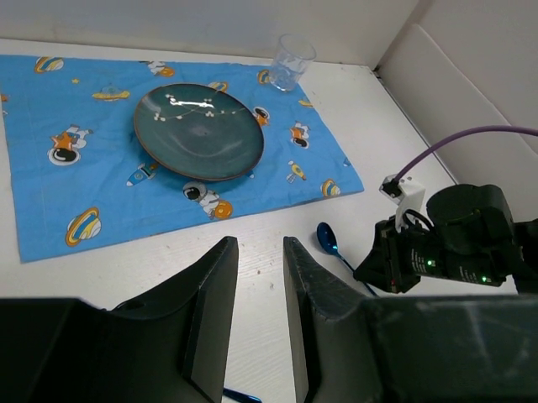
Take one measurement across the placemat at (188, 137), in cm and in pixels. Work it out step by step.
Physical size ≈ 54.4 cm
Opposite edges: (10, 159), (321, 121)
Apparent size = √((321 − 10)² + (159 − 121)²) = 313 px
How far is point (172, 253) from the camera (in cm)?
43.9
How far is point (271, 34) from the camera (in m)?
0.724
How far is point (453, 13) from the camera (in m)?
0.773
